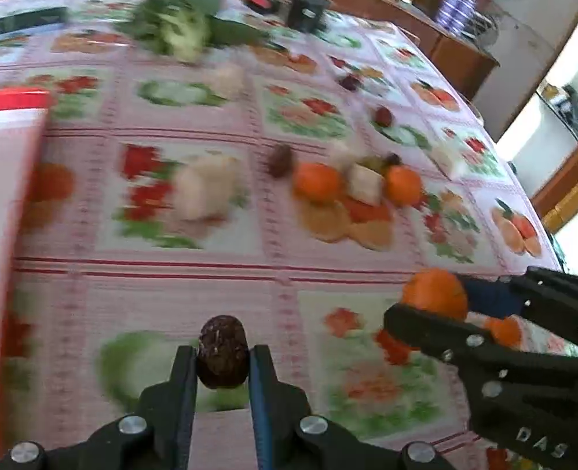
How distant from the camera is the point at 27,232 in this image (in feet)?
0.574

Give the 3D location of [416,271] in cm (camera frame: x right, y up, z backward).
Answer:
(10.0, -2.6, -26.6)

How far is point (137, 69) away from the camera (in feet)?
1.013

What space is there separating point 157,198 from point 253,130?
0.113 meters

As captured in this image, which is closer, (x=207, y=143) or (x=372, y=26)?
(x=207, y=143)

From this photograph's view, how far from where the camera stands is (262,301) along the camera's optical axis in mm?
205

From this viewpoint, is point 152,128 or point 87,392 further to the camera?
point 152,128

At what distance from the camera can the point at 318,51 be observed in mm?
467

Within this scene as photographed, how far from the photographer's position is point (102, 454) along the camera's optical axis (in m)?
0.058

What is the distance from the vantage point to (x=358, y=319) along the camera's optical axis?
0.221m

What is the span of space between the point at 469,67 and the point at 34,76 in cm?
169.6

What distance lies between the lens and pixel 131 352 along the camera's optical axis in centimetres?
16.0

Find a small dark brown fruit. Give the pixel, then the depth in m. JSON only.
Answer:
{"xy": [223, 350], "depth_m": 0.113}

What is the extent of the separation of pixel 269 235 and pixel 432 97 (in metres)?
0.409

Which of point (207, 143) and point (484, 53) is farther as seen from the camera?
point (484, 53)

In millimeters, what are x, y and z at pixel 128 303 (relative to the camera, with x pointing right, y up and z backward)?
(-86, -37, -175)

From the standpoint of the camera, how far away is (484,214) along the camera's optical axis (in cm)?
35.5

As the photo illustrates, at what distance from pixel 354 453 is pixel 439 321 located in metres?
0.090

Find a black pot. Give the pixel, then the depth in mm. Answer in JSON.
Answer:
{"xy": [307, 13], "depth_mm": 479}
